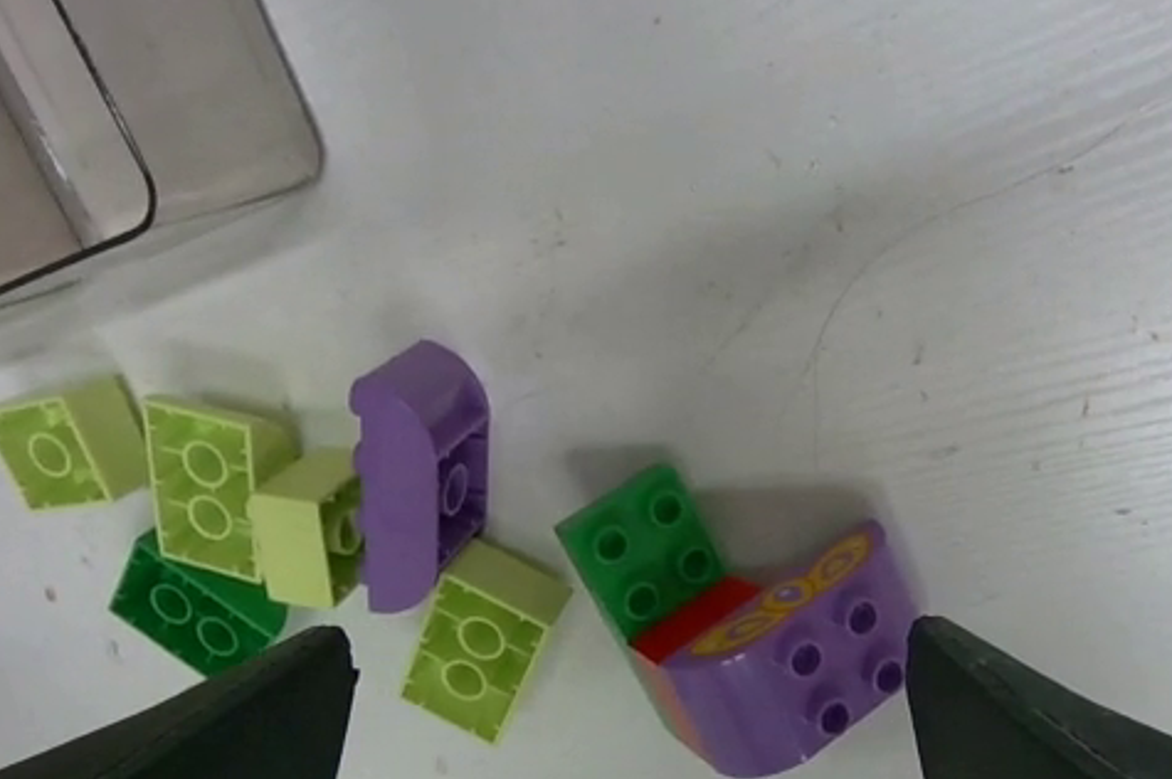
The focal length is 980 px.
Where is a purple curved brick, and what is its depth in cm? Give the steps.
Position in the image: (423, 469)
Endpoints: (415, 344), (430, 590)
Size in the image = √((430 − 415)² + (590 − 344)²) = 246 px
Physical size ≈ 6.0 cm
Distance from the camera = focal length × physical size / size in the image = 980 × 6.0 / 246 = 23.9 cm
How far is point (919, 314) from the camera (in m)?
0.212
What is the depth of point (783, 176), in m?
0.206
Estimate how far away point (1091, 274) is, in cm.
19.9
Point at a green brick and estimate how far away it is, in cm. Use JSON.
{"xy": [647, 548], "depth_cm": 23.4}
